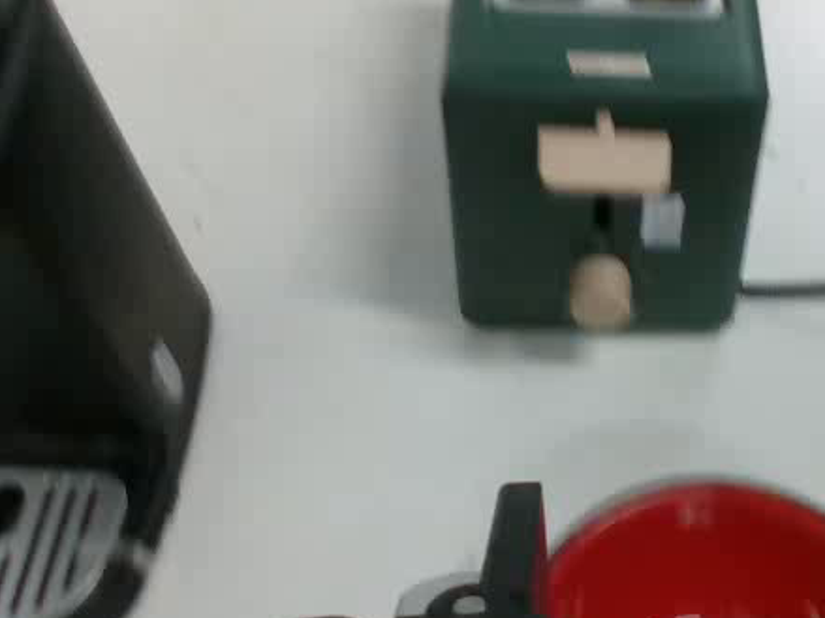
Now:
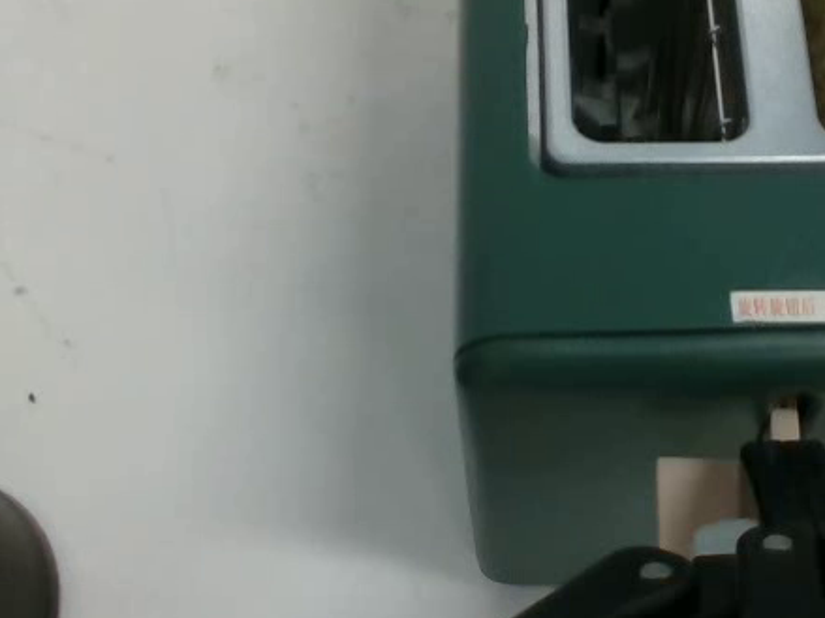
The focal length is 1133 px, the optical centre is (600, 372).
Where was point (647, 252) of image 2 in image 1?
[534, 44]
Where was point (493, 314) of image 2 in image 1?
[459, 65]
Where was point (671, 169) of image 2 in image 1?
[549, 13]
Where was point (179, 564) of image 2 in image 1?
[281, 310]
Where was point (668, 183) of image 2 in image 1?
[547, 18]
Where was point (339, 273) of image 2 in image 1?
[384, 164]
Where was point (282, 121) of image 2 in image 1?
[354, 81]
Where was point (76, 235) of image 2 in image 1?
[224, 138]
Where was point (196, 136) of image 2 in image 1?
[300, 88]
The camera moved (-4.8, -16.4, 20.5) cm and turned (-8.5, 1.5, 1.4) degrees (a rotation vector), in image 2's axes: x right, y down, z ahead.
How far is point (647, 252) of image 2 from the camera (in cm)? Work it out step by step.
Match in image 1: (534, 44)
Lens distortion: small
Corrected for the turn = (534, 44) rotated by (8.5, -1.5, -1.4) degrees = (489, -146)
Disparity in y = -146 - 252 = -398 px
Pixels from centre = -146 - 372 = -518 px
Depth = (focal length * move down - pixels from centre * move ahead) / disparity = (1133 * (-16.4) - (-518) * 20.5) / (-398) = (-18581.2 - (-10619)) / (-398) = -7962.2 / (-398) = 20.0 cm
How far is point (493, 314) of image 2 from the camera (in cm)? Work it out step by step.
Match in image 1: (459, 65)
Lens distortion: small
Corrected for the turn = (459, 65) rotated by (8.5, -1.5, -1.4) degrees = (410, -122)
Disparity in y = -122 - 314 = -436 px
Pixels from centre = -122 - 372 = -494 px
Depth = (focal length * move down - pixels from centre * move ahead) / disparity = (1133 * (-16.4) - (-494) * 20.5) / (-436) = (-18581.2 - (-10127)) / (-436) = -8454.2 / (-436) = 19.4 cm
